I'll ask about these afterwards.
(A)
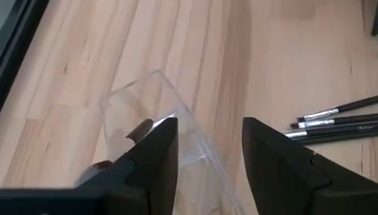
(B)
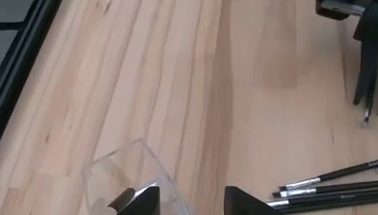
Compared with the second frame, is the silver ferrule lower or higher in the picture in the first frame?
higher
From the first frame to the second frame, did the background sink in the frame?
yes
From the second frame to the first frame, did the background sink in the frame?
no
